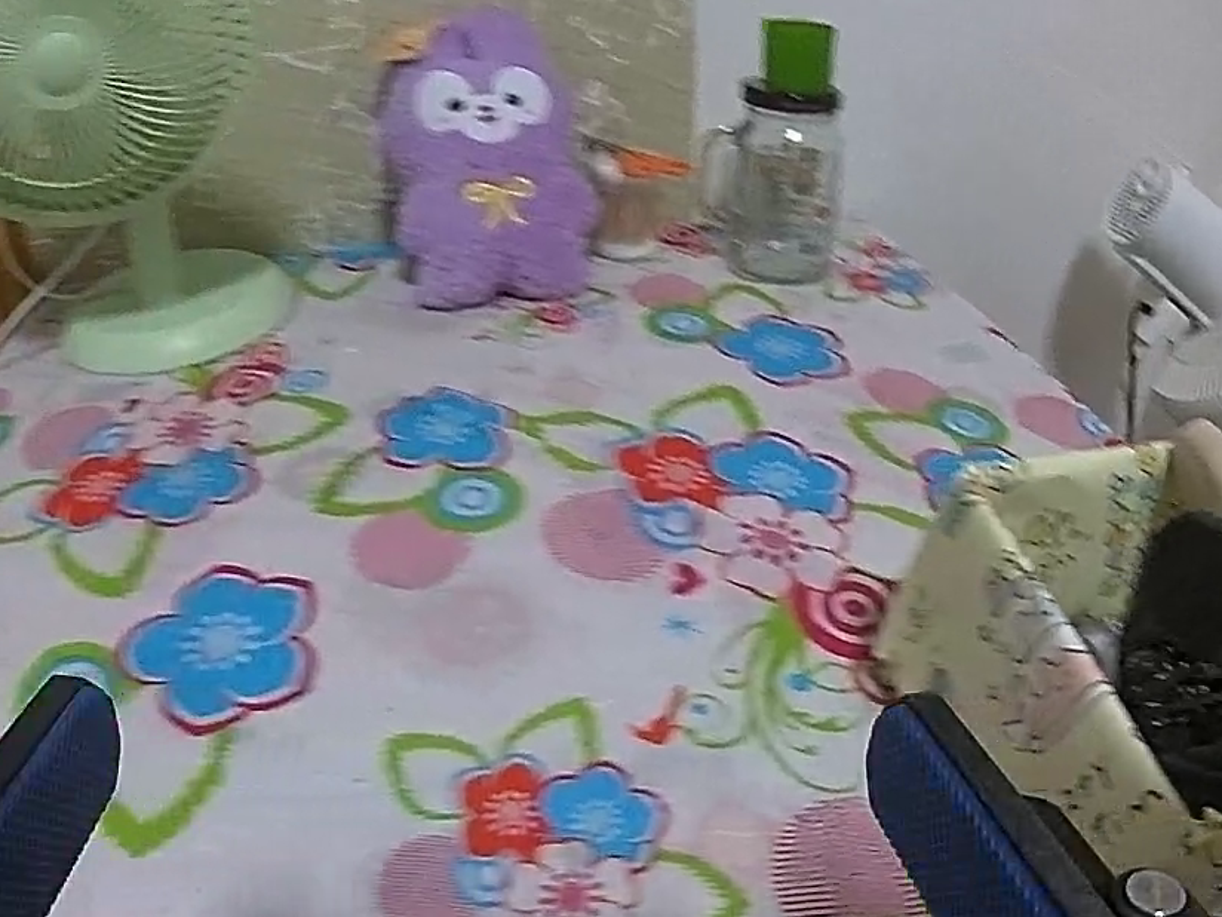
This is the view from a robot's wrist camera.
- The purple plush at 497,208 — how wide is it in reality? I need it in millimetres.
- 126 mm
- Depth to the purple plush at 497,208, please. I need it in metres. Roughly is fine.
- 0.59 m
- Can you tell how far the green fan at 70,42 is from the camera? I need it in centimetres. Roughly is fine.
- 40 cm
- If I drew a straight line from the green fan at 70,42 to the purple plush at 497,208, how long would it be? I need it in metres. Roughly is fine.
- 0.29 m
